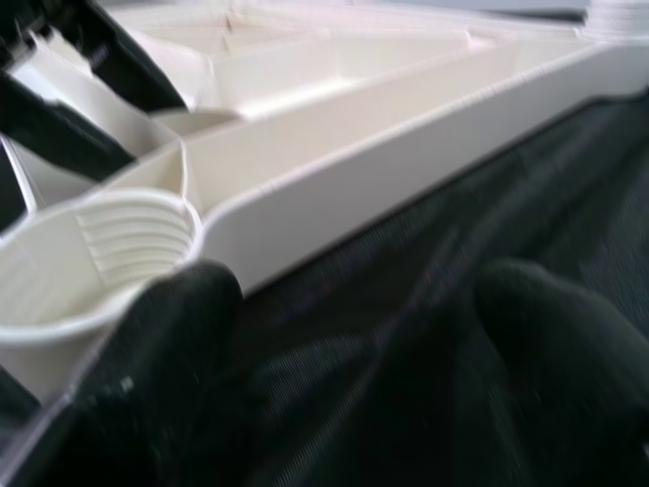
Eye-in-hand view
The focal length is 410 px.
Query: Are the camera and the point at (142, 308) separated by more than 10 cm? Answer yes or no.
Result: no
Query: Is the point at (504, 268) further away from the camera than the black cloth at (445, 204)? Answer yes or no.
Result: no
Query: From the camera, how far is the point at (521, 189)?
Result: Close to 17.9 cm.
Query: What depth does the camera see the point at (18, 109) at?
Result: Somewhere near 14.3 cm.
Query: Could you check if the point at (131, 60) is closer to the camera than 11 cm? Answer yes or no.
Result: no
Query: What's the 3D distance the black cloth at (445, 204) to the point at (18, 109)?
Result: Roughly 16.4 cm in a straight line.
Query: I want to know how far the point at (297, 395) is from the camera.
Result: Depth: 10.6 cm.
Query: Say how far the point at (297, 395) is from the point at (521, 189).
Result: My estimate is 13.4 cm.
